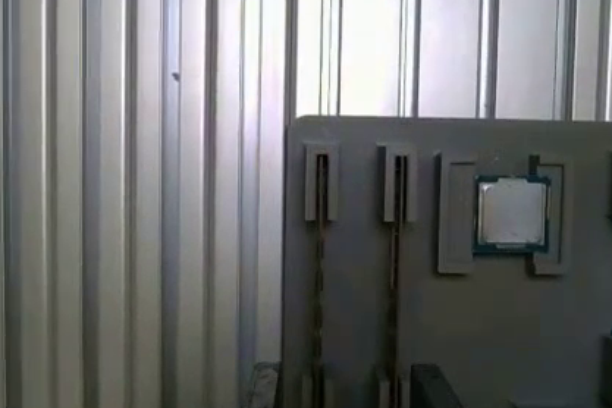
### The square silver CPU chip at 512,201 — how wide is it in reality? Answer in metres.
The square silver CPU chip at 512,201: about 0.03 m.

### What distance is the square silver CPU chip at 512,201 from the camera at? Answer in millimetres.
The camera is 274 mm from the square silver CPU chip at 512,201.

